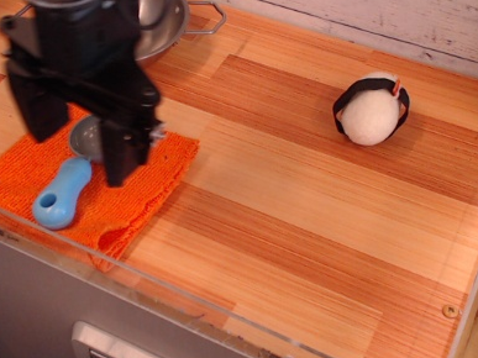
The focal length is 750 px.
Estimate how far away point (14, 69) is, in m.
0.380
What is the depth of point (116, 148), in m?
0.362
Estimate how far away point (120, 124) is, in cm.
35.1
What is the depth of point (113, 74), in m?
0.353
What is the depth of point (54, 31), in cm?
34.0
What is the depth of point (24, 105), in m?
0.395
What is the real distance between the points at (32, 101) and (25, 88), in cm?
1.2
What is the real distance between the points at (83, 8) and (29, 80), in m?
0.070
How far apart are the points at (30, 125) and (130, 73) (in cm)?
8.3
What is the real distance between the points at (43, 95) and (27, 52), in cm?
2.8
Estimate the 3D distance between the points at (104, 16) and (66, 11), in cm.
2.4
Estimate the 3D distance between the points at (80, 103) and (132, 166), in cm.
4.3
